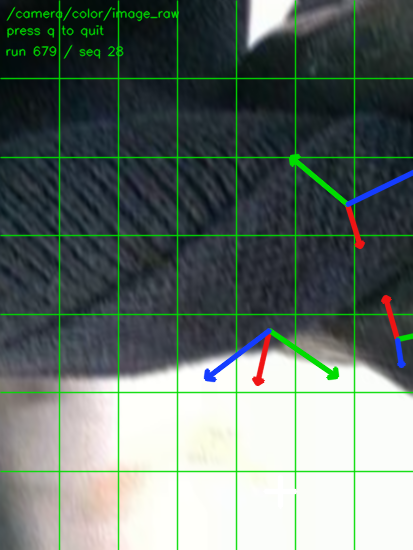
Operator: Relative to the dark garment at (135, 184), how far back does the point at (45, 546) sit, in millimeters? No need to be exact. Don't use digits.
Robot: Nine hundred twenty-eight millimetres
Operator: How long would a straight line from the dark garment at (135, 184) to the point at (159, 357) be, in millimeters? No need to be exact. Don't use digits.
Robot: Fifteen millimetres
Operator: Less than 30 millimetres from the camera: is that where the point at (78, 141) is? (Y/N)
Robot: N
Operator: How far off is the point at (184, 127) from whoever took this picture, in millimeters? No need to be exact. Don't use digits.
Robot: Sixty-three millimetres
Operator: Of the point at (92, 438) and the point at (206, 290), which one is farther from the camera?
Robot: The point at (92, 438)
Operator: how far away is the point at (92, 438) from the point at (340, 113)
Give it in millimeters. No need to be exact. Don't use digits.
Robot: Nine hundred twelve millimetres
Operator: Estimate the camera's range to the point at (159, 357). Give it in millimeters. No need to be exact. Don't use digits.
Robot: Sixty-six millimetres
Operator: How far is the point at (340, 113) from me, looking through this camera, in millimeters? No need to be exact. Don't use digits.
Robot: Sixty-six millimetres
